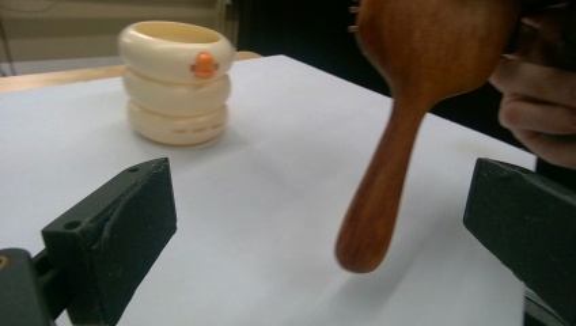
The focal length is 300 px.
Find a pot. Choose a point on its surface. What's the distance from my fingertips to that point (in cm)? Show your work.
Where the fingertips would meet: pixel (314, 168), depth ≈ 11.2 cm
Pot: pixel (177, 82), depth ≈ 25.8 cm
Forward = object depth - fingertip depth = 25.8 - 11.2 = 14.6 cm
Right of the fingertips ≈ -10.7 cm
Down from the fingertips ≈ -7.3 cm
Total distance = √(forward² + right² + down²) = √(14.6² + (-10.7)² + (-7.3)²) = 19.5 cm
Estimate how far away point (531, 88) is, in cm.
17.9
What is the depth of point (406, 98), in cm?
15.1
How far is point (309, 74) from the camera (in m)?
0.571
